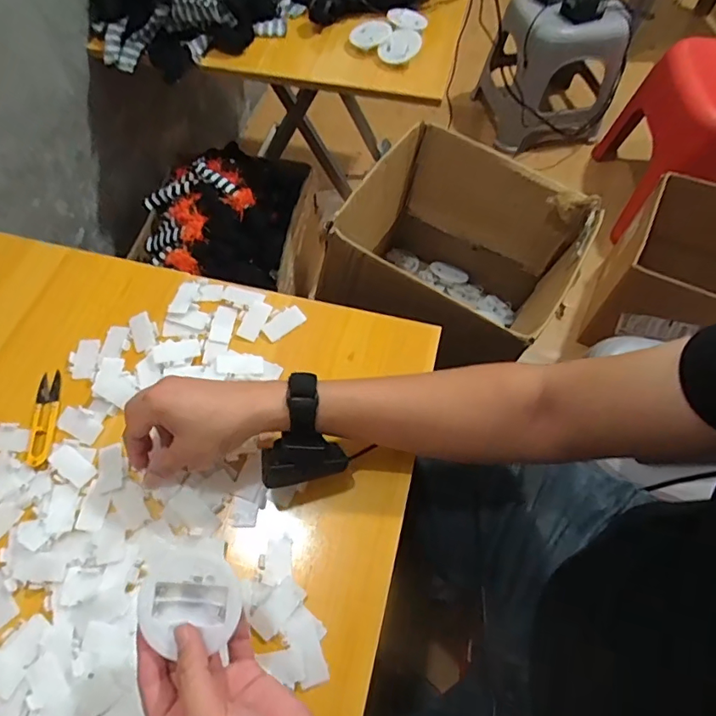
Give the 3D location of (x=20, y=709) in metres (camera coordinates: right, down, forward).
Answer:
(-0.251, 0.262, 0.353)

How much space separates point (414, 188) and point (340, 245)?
272 millimetres

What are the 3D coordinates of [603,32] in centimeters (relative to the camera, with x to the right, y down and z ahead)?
(57.2, -76.3, 125.5)

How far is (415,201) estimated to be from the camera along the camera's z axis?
0.83m

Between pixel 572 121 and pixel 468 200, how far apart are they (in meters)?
0.82

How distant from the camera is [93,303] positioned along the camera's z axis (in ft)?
1.84

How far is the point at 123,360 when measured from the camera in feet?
1.71

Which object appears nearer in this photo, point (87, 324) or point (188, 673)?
point (188, 673)

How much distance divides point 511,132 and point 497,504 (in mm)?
1186

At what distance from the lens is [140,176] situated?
42.21 inches

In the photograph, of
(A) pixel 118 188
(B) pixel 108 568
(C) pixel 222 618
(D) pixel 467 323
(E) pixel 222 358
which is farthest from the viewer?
(A) pixel 118 188

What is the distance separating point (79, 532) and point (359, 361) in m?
0.31

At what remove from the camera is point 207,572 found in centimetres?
33.2

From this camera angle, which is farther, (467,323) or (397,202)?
(397,202)

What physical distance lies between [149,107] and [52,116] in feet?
0.91

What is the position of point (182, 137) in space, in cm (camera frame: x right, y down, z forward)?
(-38.4, -48.0, 109.1)

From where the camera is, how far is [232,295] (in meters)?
0.57

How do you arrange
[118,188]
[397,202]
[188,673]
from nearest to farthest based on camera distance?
1. [188,673]
2. [397,202]
3. [118,188]

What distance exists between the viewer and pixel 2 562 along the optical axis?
0.41 m

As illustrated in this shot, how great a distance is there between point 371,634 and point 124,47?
0.90m

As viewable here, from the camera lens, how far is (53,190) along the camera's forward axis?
815mm

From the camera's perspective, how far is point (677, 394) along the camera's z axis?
0.33 metres
